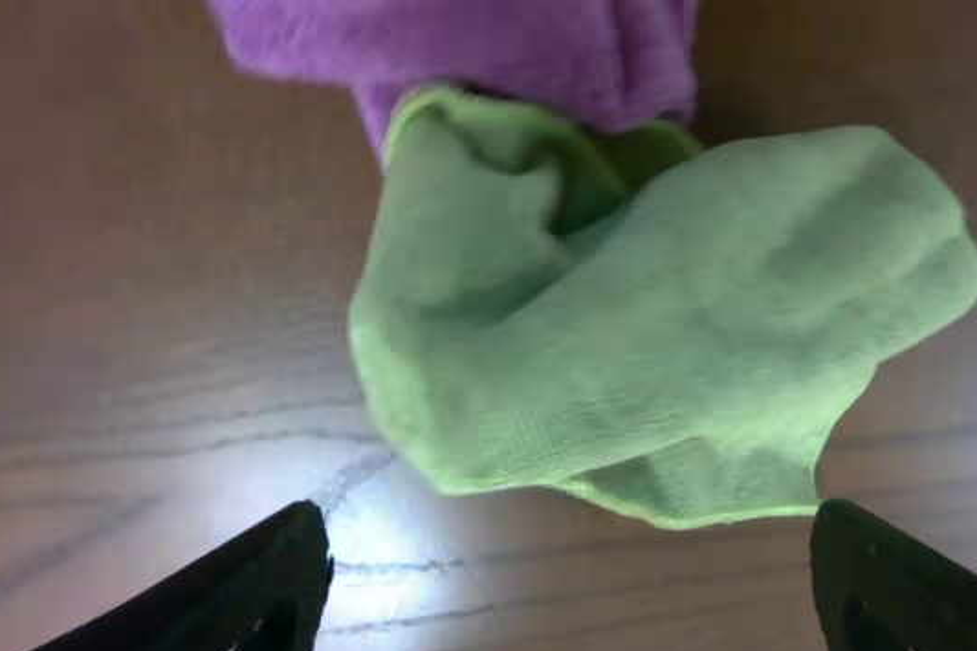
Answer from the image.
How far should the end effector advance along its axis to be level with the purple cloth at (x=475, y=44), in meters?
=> 0.099 m.
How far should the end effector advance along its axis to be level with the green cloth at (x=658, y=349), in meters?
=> 0.055 m.
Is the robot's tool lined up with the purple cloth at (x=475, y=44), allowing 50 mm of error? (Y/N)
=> N.
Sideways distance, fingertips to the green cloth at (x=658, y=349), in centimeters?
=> 2.3 cm right.
